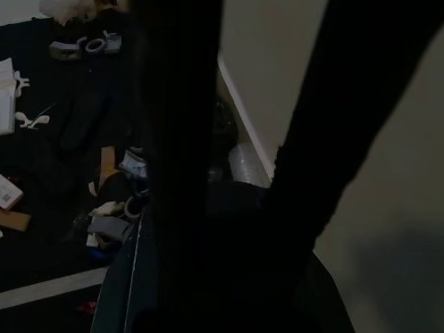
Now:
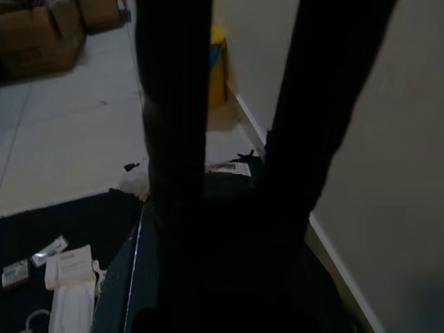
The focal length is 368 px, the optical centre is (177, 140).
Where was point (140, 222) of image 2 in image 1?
on the gripper
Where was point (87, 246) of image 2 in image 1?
[9, 59]
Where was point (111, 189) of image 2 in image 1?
[33, 18]
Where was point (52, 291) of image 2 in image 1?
out of view
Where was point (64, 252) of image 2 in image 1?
out of view
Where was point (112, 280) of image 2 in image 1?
on the gripper
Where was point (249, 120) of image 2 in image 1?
out of view
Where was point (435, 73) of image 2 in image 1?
out of view
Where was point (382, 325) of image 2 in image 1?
[242, 99]
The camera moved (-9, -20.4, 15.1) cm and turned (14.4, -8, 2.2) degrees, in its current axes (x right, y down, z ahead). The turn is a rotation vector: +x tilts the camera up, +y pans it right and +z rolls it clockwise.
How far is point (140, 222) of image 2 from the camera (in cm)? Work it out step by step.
Match in image 1: it moves with the camera, so can't triangulate
Depth by eye ≈ 8.8 cm
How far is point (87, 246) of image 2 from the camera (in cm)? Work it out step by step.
Match in image 1: (9, 59)
Lens distortion: small
Without the rotation = (9, 59) rotated by (-14.4, 8, -2.2) degrees = (70, 160)
Shift in y = 160 - 246 = -86 px
Pixels from centre = 160 - 140 = 20 px
Depth = (focal length × move down - pixels from centre × move ahead) / shift = (368 × (-20.4) - 20 × 15.1) / (-86) = (-7507.2 - 302) / (-86) = -7809.2 / (-86) = 90.8 cm
